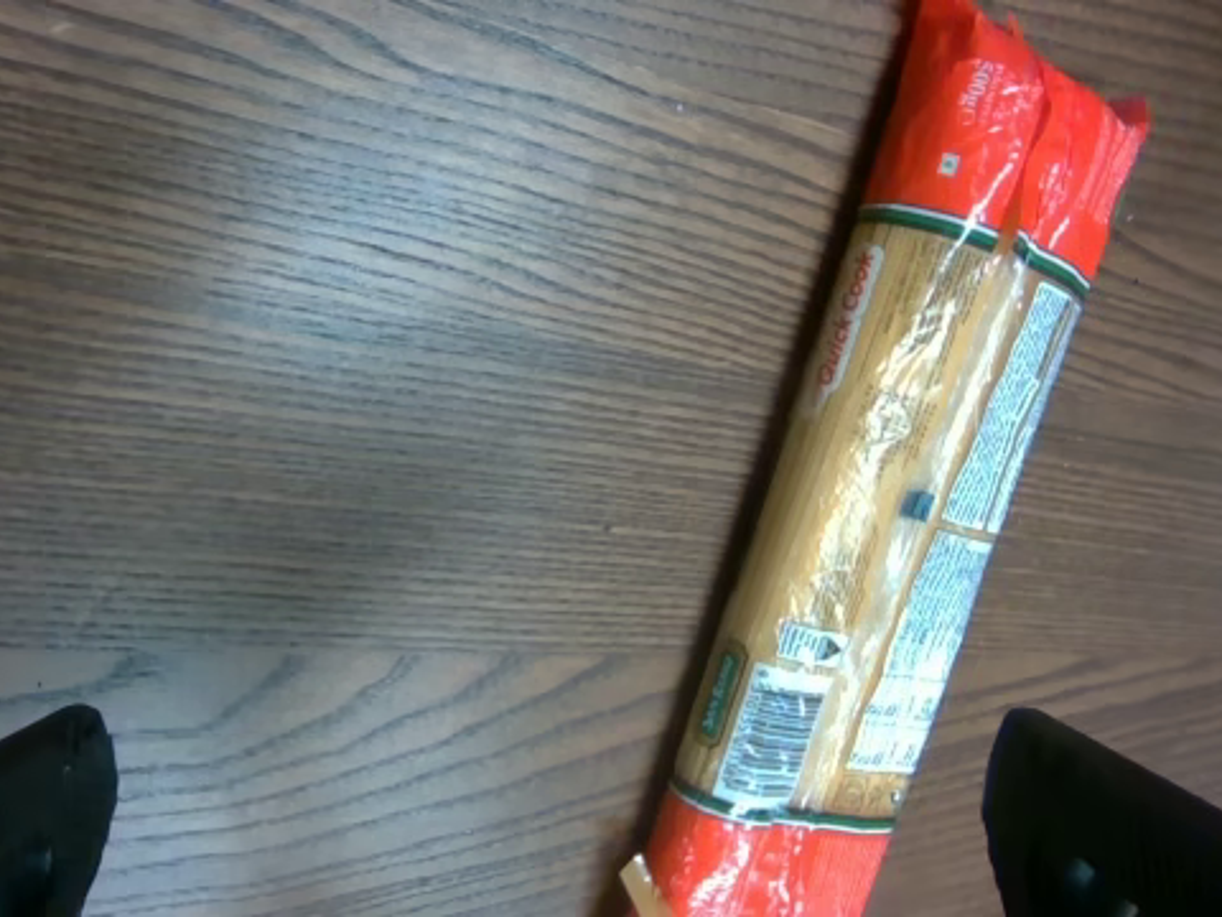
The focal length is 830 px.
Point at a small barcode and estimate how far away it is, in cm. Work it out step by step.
Pixel: (780, 711)
Edge pixels: (750, 802), (792, 674)
Size in the image = √((792 - 750)² + (802 - 674)²) = 135 px
Real size ≈ 4.2 cm
Distance = focal length · real size / size in the image = 830 · 4.2 / 135 = 25.8 cm
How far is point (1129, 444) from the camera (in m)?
0.316
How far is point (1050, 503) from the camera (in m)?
0.307
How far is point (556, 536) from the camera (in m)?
0.236
